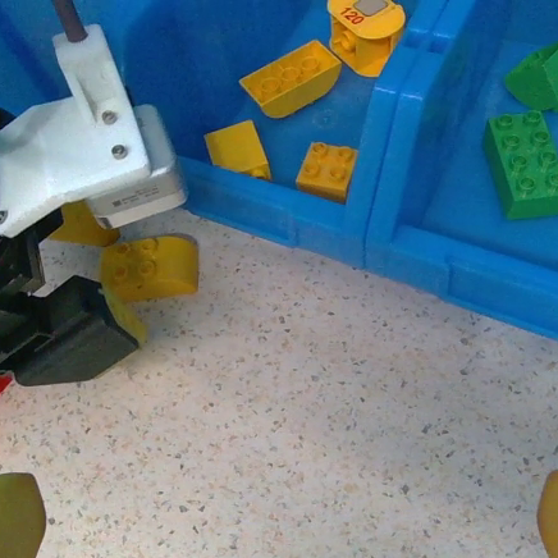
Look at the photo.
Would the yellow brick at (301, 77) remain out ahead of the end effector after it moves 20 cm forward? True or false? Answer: True
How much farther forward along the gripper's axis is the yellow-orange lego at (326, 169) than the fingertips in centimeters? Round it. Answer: 24 cm
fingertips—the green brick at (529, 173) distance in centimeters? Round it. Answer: 26 cm
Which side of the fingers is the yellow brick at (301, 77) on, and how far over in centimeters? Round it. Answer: Right by 1 cm
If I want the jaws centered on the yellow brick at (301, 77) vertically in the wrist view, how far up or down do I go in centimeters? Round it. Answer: Up by 7 cm
